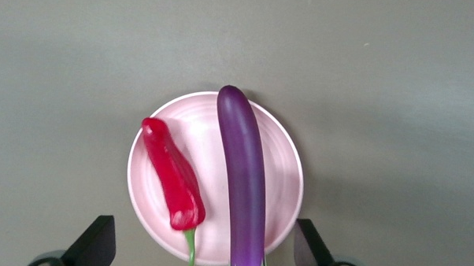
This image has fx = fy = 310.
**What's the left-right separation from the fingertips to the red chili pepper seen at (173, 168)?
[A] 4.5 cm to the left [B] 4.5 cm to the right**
[A] 4.5 cm to the left

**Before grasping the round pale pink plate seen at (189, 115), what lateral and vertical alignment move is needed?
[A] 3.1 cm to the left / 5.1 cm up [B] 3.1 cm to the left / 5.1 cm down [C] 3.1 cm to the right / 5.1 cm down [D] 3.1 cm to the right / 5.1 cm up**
[A] 3.1 cm to the left / 5.1 cm up

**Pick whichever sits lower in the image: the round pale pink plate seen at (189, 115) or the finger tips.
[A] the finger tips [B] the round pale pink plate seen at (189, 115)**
[A] the finger tips

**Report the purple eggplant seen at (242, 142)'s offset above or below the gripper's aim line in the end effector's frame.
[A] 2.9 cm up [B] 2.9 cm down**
[A] 2.9 cm up

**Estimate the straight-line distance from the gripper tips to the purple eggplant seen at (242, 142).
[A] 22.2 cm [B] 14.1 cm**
[B] 14.1 cm

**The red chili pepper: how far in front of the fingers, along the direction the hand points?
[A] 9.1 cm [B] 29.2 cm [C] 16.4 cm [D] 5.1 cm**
[C] 16.4 cm

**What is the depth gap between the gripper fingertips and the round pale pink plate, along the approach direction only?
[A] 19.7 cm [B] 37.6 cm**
[A] 19.7 cm

